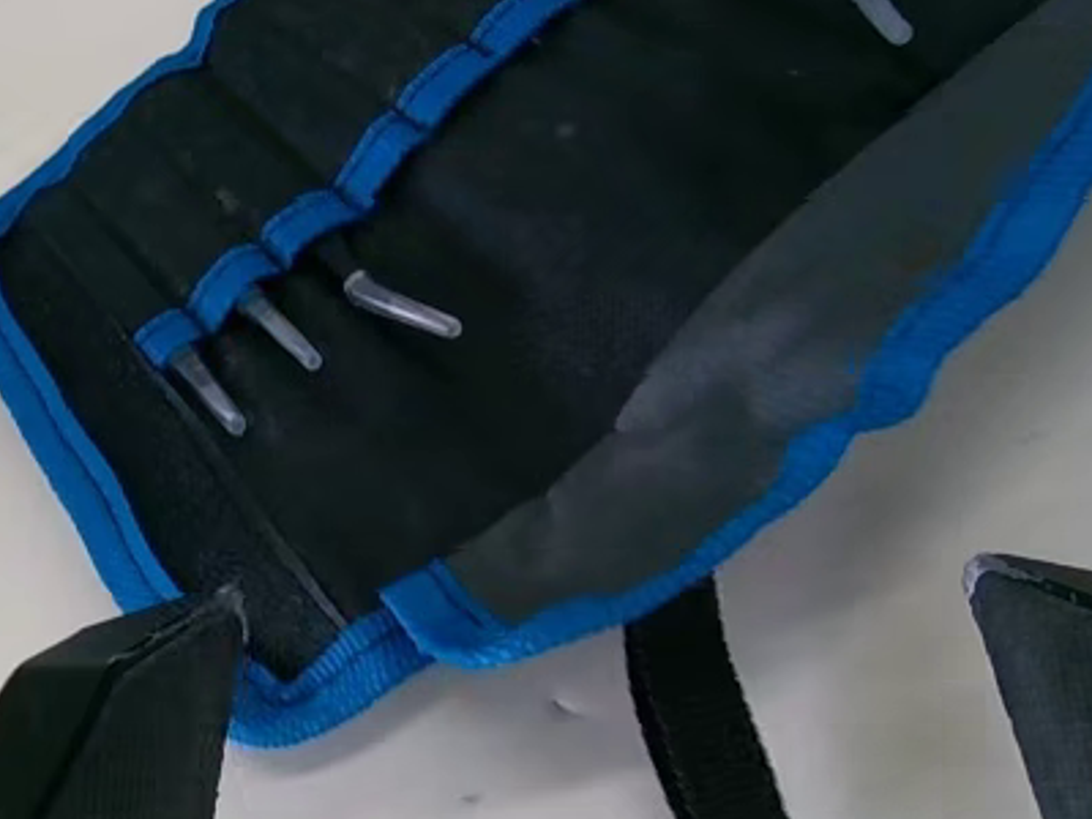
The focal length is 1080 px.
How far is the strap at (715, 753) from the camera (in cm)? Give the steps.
Physical span ≈ 1.3 cm
Edge pixels: (657, 773), (761, 738)
Span in the image = √((761 - 657)² + (773 - 738)²) = 110 px
Depth = focal length × physical span / span in the image = 1080 × 1.3 / 110 = 12.8 cm
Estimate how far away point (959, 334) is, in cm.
12.1
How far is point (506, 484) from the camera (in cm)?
15.1
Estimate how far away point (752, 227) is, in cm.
15.7
